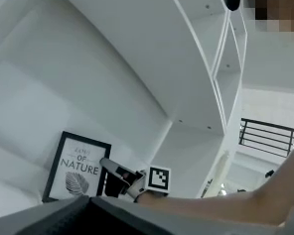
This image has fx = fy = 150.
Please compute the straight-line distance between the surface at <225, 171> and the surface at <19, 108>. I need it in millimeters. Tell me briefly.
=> 2063 mm
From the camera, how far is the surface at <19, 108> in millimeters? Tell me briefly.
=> 282 mm or so.
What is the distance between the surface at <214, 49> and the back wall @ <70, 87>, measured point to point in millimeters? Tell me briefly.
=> 450 mm
